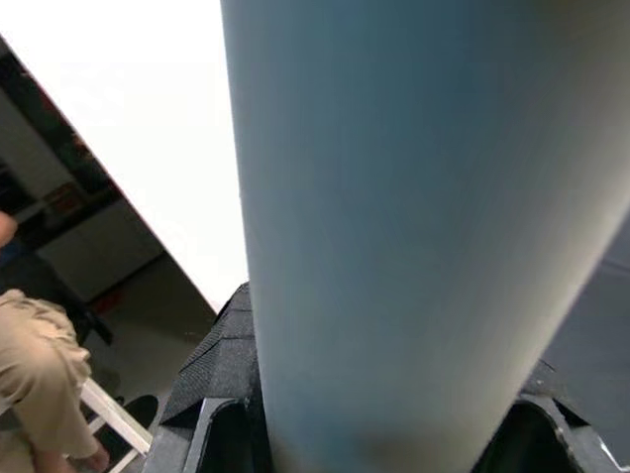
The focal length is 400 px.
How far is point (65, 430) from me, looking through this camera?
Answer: It's 101.4cm away.
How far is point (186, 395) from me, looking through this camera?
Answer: It's 6.2cm away.
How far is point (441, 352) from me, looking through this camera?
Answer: It's 4.8cm away.
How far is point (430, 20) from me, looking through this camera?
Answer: It's 3.2cm away.
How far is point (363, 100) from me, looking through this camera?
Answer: It's 3.6cm away.
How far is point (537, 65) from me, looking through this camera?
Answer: It's 3.3cm away.
